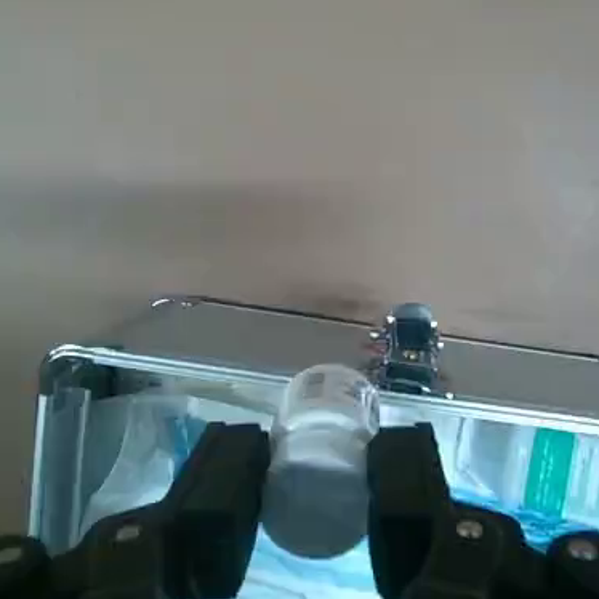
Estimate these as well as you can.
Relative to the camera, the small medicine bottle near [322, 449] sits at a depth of 12.9 centimeters.
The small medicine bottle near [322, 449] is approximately 2.0 centimeters in width.
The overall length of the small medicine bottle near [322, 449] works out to 4.7 centimeters.
